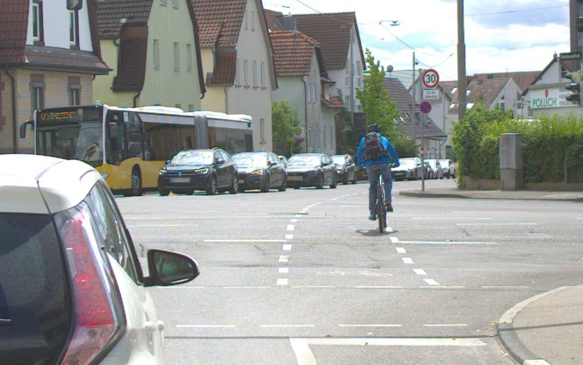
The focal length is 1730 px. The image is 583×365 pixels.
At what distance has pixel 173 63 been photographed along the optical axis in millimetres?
77401

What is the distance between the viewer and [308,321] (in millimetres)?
14885

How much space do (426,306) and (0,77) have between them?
47108mm

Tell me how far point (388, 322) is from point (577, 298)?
2647mm

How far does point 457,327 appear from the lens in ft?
47.7

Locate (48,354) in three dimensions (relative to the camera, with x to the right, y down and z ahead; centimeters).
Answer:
(-67, 47, 476)

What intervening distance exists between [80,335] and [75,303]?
124 mm

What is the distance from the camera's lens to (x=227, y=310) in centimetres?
1577

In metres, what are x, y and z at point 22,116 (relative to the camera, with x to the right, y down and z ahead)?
(-9.67, -2.35, 61.78)

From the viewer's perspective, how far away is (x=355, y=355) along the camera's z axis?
12658mm

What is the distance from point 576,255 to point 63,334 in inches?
800

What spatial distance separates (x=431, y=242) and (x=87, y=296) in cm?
2168

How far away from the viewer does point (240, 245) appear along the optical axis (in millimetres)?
25054

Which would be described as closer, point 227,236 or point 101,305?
point 101,305

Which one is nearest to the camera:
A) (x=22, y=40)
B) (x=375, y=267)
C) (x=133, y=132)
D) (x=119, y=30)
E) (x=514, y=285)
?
(x=514, y=285)

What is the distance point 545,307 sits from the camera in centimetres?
1578

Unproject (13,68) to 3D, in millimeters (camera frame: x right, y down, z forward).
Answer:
(-9963, -4047, 61688)

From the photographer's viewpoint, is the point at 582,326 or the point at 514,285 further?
the point at 514,285

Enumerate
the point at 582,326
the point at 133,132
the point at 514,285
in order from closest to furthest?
the point at 582,326, the point at 514,285, the point at 133,132

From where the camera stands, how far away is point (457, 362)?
40.6 feet

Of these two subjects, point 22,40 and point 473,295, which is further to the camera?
point 22,40

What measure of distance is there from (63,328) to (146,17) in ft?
233

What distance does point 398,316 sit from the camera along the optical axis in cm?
1549
